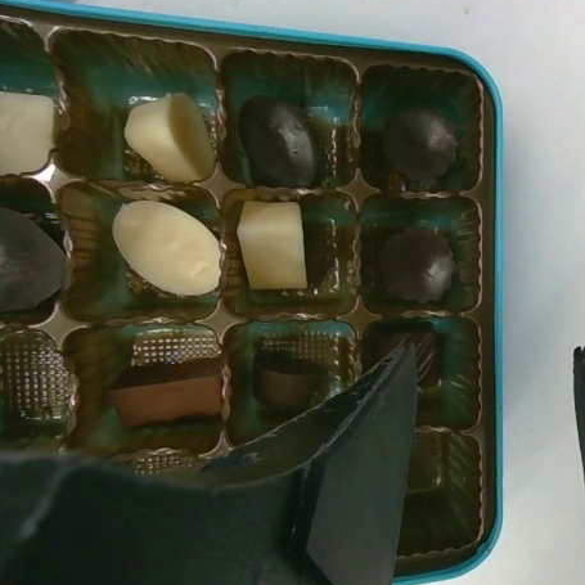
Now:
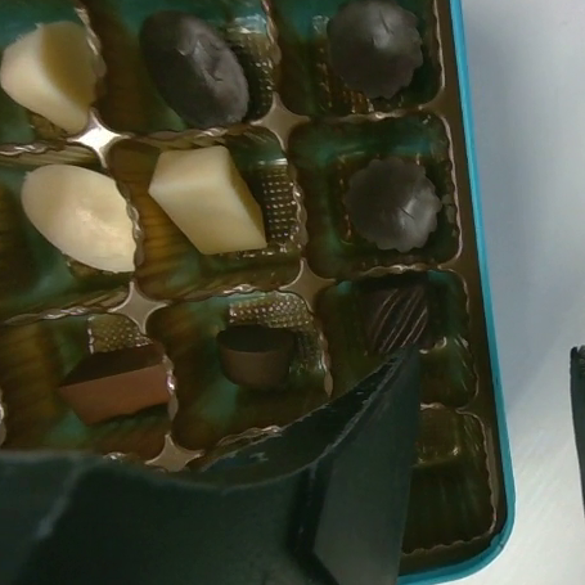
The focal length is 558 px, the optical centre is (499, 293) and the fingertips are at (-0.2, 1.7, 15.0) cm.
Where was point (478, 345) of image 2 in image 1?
[486, 377]
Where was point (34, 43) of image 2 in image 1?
[164, 107]
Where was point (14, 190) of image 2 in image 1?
[106, 217]
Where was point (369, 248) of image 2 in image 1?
[392, 298]
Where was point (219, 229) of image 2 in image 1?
[277, 268]
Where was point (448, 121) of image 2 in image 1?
[481, 205]
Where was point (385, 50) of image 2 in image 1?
[427, 147]
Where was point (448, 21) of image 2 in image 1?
[492, 135]
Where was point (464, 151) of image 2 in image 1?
[493, 227]
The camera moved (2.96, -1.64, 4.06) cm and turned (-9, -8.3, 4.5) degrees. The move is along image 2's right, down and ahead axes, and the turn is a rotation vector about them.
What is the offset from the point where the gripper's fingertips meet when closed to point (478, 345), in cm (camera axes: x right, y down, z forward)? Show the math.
Match in image 1: (486, 377)
Lens distortion: small
Corrected for the turn = (486, 377) rotated by (9, 8.3, -4.5) degrees = (570, 287)
Disparity in x = 570 - 478 = 92 px
Pixels from centre = 570 - 499 = 71 px
Depth = (focal length * move right - pixels from centre * move ahead) / disparity = (558 * 2.96 - 71 * 4.06) / 92 = (1651.68 - 288.26) / 92 = 1363.42 / 92 = 14.8 cm
Right of the camera = (x - centre x) * depth / focal length = (478 - 499) * 14.8 / 558 = -0.6 cm
Down from the camera = (y - centre y) * depth / focal length = (345 - 293) * 14.8 / 558 = 1.4 cm
From the fingertips = (right, down, depth) - fingertips = (-0.6, 1.4, 14.8) - (-0.2, 1.7, 15.0) = (-0.4, -0.3, -0.2) cm
Would the fingertips close on that exact spot? yes
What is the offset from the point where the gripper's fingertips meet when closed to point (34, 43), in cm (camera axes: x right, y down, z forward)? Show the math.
Match in image 1: (164, 107)
Lens distortion: small
Corrected for the turn = (164, 107) rotated by (9, 8.3, -4.5) degrees = (233, 46)
Disparity in x = 233 - 34 = 199 px
Pixels from centre = 233 - 499 = -266 px
Depth = (focal length * move right - pixels from centre * move ahead) / disparity = (558 * 2.96 - (-266) * 4.06) / 199 = (1651.68 - (-1079.96)) / 199 = 2731.64 / 199 = 13.7 cm
Right of the camera ≈ -11.6 cm
Down from the camera ≈ -6.2 cm
From the fingertips = (right, down, depth) - fingertips = (-11.6, -6.2, 13.7) - (-0.2, 1.7, 15.0) = (-11.4, -7.9, -1.3) cm
Would the fingertips close on that exact spot? no
